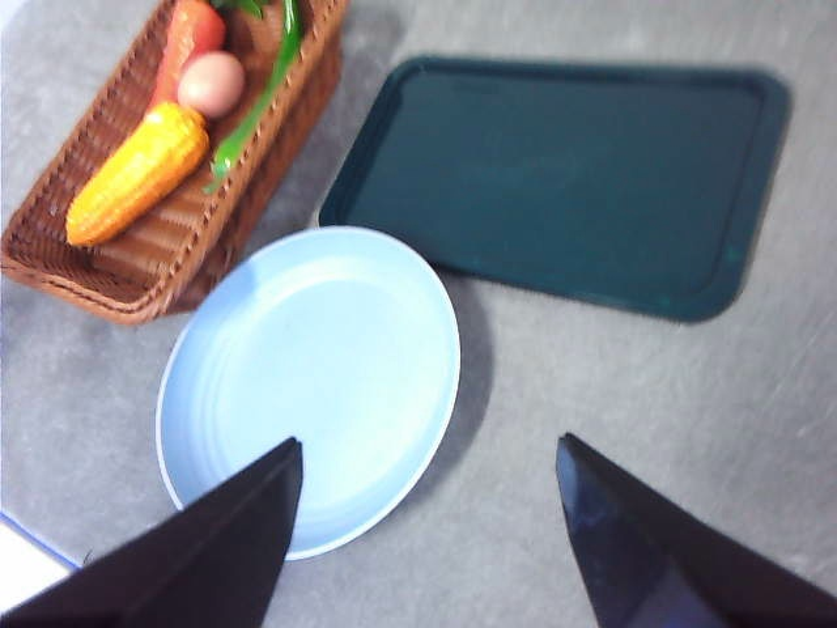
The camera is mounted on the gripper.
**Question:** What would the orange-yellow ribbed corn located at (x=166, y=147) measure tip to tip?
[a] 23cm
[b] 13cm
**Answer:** b

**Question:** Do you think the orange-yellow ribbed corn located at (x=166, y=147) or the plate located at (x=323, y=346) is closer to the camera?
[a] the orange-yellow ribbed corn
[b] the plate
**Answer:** b

